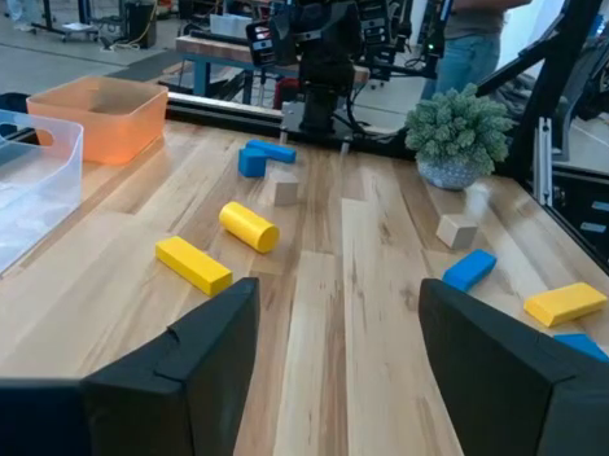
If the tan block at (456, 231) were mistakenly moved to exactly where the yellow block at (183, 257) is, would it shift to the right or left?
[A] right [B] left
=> B
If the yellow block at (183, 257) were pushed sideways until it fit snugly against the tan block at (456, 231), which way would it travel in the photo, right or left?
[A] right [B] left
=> A
